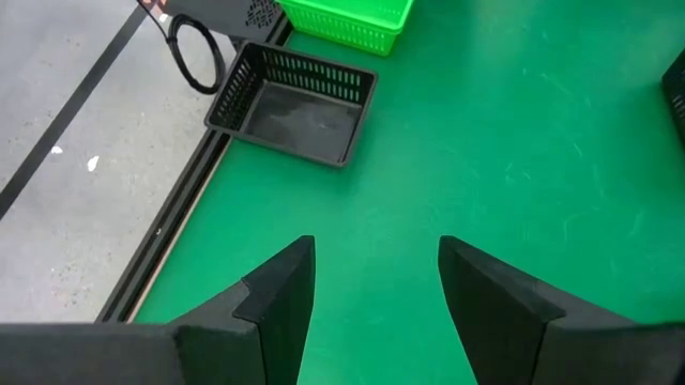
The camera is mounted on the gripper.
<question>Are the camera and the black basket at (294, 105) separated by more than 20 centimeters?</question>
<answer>yes</answer>
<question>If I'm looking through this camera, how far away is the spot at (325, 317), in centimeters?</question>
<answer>34 centimeters</answer>
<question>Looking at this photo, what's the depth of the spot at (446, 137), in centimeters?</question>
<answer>39 centimeters</answer>
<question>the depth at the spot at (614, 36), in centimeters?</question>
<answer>42 centimeters</answer>
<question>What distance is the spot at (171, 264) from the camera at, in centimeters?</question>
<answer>36 centimeters</answer>
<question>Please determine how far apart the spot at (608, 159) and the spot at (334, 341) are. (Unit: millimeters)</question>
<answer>354 millimeters</answer>
